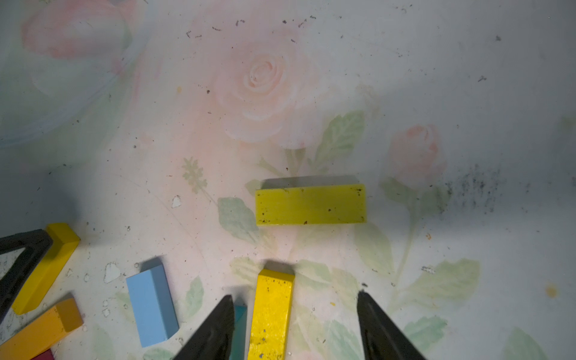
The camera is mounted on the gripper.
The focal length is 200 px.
Prompt: The length of the wider yellow block at (334, 204) is what? Give it in cm.
Response: Measured end to end, the wider yellow block at (334, 204) is approximately 8.9 cm.

Prompt: what is distance of the wider yellow block at (334, 204) to the camera
Give it in cm.
Response: The wider yellow block at (334, 204) is at a depth of 16.1 cm.

